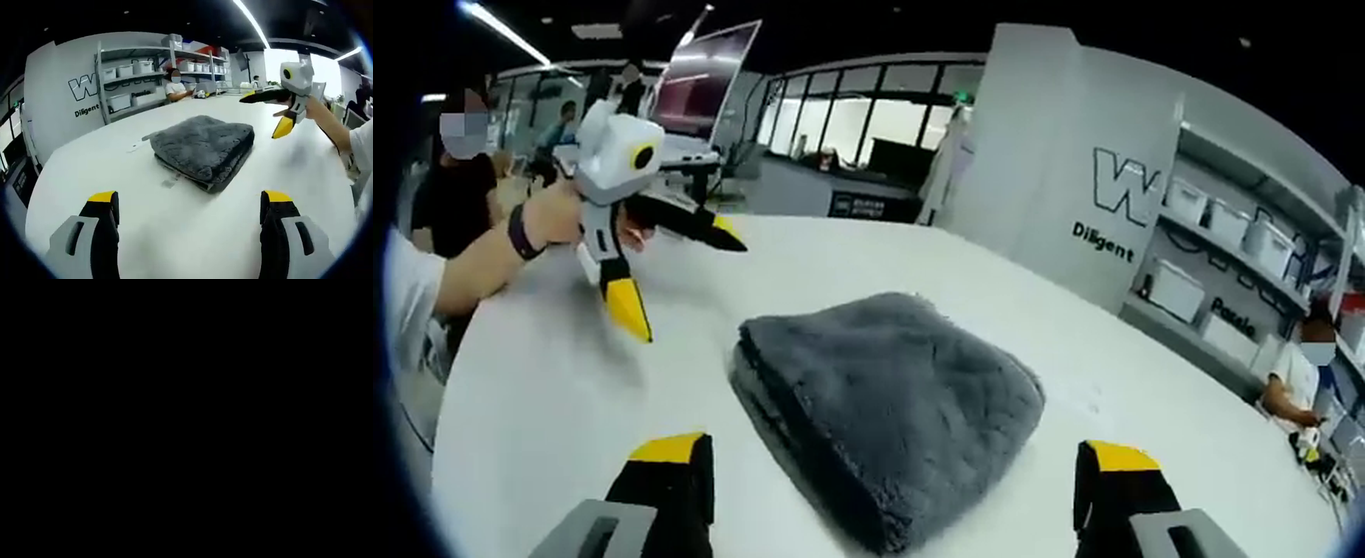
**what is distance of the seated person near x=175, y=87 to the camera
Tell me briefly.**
Estimated at 2.04 m.

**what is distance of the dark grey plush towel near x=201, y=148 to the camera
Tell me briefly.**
Estimated at 0.21 m.

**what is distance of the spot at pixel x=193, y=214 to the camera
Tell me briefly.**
Estimated at 0.14 m.

